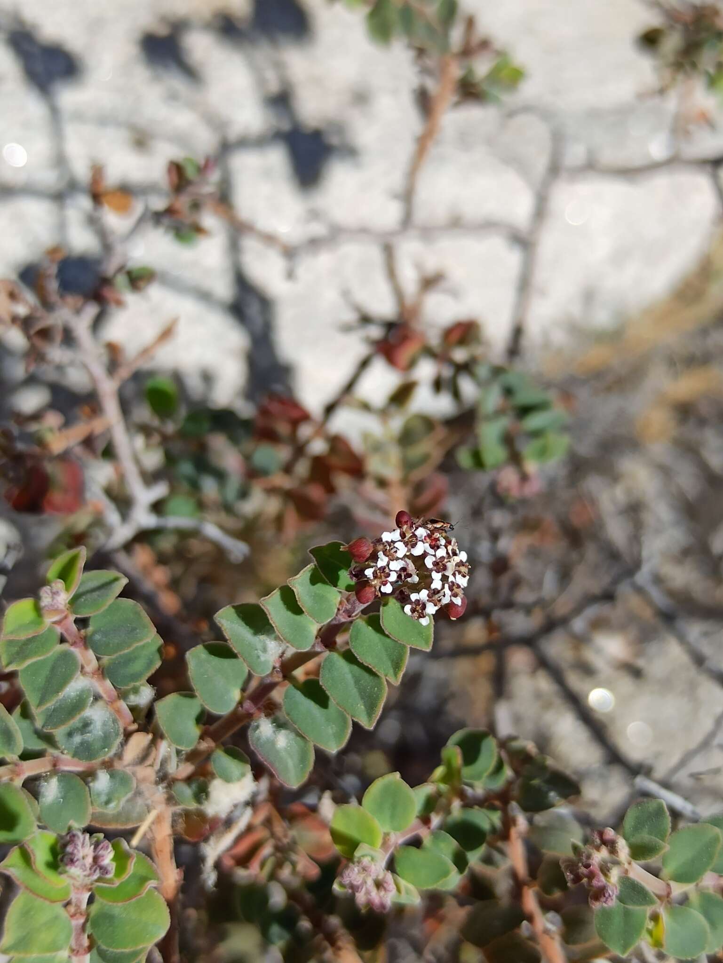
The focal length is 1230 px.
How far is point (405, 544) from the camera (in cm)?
17.3
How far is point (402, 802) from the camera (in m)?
0.205
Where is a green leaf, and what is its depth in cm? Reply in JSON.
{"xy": [129, 921], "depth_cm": 18.7}
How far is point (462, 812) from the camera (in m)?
0.225
